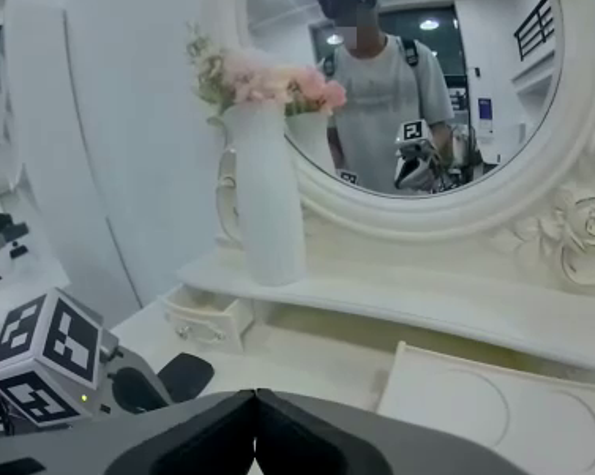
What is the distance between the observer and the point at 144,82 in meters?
0.48

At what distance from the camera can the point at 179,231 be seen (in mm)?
598

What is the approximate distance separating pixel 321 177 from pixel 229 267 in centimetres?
21.6

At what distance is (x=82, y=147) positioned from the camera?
0.69 metres

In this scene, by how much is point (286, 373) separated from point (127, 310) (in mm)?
955

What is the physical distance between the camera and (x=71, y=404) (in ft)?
0.29

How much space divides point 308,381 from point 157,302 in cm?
40.0

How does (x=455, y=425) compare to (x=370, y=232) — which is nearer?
(x=455, y=425)

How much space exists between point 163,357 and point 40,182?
2.732 ft

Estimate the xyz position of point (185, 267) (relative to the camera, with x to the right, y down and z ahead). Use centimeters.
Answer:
(-22.0, 5.6, 43.5)

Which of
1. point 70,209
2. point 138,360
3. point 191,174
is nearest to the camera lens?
point 138,360

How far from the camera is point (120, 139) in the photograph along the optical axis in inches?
23.40

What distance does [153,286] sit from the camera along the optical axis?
2.615 feet

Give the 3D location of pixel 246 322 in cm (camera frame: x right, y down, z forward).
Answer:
(-7.8, 13.4, 35.4)

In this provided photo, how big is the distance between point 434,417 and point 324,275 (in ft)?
0.75

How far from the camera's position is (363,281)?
0.32m

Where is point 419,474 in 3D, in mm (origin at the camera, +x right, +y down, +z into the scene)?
(34, 57, 41)

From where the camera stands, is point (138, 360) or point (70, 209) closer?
point (138, 360)

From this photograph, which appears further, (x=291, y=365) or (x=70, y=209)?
(x=70, y=209)

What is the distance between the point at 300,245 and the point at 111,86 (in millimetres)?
745

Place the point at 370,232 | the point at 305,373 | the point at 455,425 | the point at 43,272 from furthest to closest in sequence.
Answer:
the point at 43,272, the point at 370,232, the point at 305,373, the point at 455,425

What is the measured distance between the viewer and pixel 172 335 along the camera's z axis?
366mm

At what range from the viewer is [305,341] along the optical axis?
0.34m
